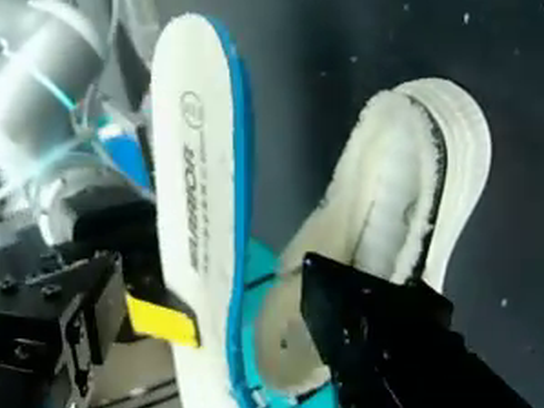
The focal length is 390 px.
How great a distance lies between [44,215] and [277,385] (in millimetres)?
236

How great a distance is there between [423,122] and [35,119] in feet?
1.057

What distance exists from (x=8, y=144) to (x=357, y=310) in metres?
0.343

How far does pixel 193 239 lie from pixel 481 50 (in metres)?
0.173

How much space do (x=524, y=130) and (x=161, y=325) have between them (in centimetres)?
20.9

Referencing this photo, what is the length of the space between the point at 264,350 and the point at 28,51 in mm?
326

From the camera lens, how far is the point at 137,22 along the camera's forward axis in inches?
43.09

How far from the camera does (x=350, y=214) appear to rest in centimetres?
26.7

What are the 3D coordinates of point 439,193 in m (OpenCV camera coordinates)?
(0.088, -0.002, 0.190)

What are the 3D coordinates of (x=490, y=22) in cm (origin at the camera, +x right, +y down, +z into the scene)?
(11.9, -8.5, 16.2)

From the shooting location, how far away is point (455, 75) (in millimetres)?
196

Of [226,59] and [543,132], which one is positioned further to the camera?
[543,132]

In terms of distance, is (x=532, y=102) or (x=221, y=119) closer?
(x=221, y=119)

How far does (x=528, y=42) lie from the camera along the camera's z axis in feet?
0.488

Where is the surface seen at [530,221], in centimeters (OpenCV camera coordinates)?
(15.0, 1.9, 18.8)

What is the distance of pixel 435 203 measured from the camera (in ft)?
0.624

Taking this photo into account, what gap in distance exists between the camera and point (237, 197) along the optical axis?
0.343ft

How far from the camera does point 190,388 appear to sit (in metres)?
0.200

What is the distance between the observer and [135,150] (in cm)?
145.1

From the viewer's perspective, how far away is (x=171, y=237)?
6.29 inches

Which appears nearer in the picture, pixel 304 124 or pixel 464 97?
pixel 464 97

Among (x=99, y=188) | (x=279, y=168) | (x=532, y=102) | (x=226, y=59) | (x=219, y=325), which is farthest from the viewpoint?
(x=279, y=168)

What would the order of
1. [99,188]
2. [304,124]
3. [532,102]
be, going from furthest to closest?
[304,124], [99,188], [532,102]
